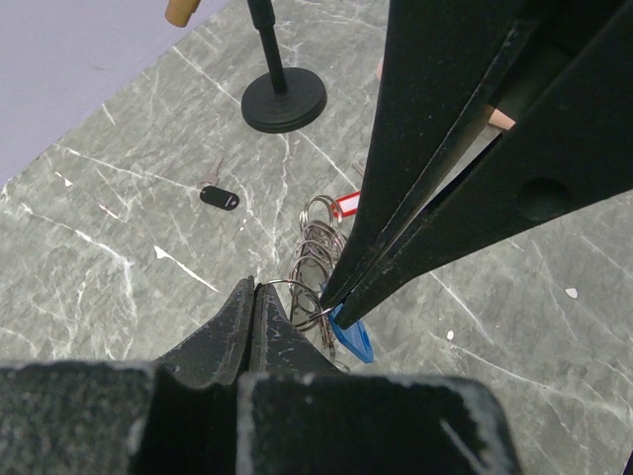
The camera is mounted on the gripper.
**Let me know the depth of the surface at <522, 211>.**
77 mm

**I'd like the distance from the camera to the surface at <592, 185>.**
66 mm

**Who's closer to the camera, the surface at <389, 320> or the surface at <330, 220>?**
the surface at <389, 320>

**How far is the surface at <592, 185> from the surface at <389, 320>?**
321 mm

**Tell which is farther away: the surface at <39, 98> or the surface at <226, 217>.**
the surface at <39, 98>

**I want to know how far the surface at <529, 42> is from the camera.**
65 mm

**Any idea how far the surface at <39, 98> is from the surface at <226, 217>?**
328 mm

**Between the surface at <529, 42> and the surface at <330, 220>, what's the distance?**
379 mm

